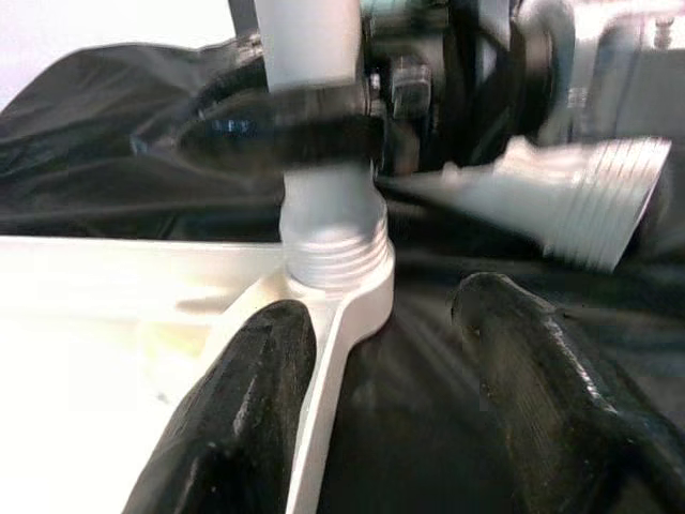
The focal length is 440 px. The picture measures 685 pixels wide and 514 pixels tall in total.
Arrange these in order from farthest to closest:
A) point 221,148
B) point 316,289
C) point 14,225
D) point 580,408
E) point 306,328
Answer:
1. point 14,225
2. point 316,289
3. point 221,148
4. point 306,328
5. point 580,408

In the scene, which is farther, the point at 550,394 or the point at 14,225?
the point at 14,225

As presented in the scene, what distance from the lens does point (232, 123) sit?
14.2 centimetres

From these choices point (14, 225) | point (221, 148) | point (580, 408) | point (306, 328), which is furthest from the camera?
point (14, 225)

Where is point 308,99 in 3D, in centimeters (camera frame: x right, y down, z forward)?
(-1.4, -5.2, 14.2)

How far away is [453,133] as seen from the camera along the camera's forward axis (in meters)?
0.153

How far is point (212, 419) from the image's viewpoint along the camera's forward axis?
0.061 metres

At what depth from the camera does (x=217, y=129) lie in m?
0.142

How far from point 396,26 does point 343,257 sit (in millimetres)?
94

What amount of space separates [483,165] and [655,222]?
0.157 meters

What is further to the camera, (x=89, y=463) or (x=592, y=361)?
(x=89, y=463)

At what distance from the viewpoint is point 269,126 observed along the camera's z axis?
0.142 metres

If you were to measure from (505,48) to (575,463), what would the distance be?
0.423 feet

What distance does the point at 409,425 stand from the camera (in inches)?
7.29

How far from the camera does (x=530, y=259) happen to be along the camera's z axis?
25.0 centimetres

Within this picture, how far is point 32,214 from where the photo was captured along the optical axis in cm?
29.9

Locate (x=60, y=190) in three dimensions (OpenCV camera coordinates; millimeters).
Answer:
(-217, -50, 320)

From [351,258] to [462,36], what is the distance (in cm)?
9.8

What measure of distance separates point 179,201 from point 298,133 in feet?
0.637

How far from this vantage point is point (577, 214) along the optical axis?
0.231 metres

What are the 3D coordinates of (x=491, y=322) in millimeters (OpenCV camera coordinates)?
(27, 13, 85)
